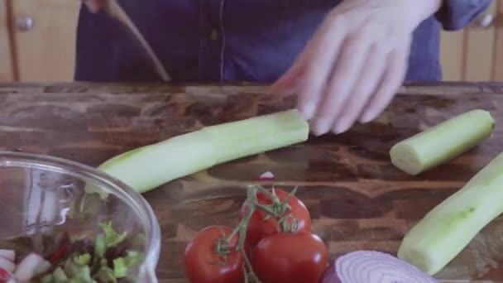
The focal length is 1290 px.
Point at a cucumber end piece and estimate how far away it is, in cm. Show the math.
Pixel: (417, 260)
Edge pixels: (399, 249), (438, 271)
Span in the image = √((438 − 399)² + (271 − 249)²) = 45 px
Physical span ≈ 3.9 cm
Depth = focal length × physical span / span in the image = 1290 × 3.9 / 45 = 111.8 cm
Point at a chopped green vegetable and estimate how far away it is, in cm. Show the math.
Pixel: (203, 149)
Edge pixels: (86, 187), (306, 122)
Span in the image = √((306 − 86)² + (187 − 122)²) = 229 px
Physical span ≈ 22.3 cm
Depth = focal length × physical span / span in the image = 1290 × 22.3 / 229 = 125.6 cm
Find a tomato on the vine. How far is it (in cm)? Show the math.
Pixel: (271, 223)
Edge pixels: (240, 219), (307, 209)
Span in the image = √((307 − 240)² + (219 − 209)²) = 68 px
Physical span ≈ 5.8 cm
Depth = focal length × physical span / span in the image = 1290 × 5.8 / 68 = 110.0 cm
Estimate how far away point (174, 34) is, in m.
1.449
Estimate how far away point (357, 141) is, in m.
1.310
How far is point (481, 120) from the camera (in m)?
1.298
